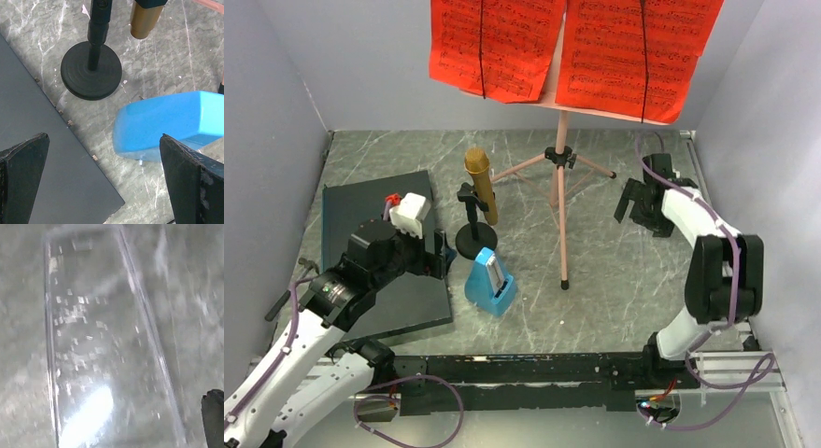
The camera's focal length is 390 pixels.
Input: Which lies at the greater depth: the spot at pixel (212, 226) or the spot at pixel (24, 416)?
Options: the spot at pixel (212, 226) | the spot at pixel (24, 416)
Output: the spot at pixel (24, 416)
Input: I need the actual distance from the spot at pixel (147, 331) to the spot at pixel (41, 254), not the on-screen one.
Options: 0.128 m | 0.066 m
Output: 0.066 m
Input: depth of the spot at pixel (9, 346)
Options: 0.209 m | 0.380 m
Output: 0.209 m
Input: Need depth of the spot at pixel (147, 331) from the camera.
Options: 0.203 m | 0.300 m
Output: 0.203 m
